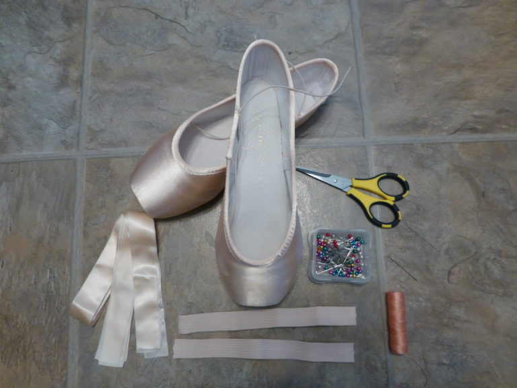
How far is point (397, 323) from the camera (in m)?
0.336
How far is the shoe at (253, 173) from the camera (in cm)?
32.5
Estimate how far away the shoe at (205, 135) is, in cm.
36.3
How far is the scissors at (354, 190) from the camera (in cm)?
37.2
